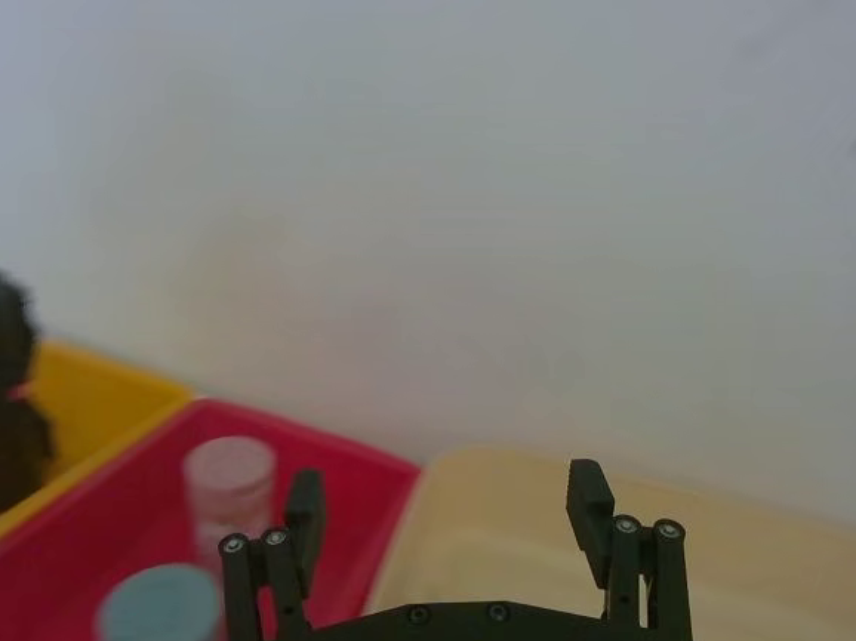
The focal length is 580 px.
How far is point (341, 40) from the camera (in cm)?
36.6
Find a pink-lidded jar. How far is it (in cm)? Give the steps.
Location: (228, 472)
Opposite edges: (190, 504), (271, 504)
Size in the image = 271 − 190 = 81 px
Physical size ≈ 4.7 cm
Distance = focal length × physical size ÷ size in the image = 580 × 4.7 ÷ 81 = 33.7 cm
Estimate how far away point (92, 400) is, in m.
0.444
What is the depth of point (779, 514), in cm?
38.9
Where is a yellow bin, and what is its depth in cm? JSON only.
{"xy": [102, 403], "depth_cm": 44.2}
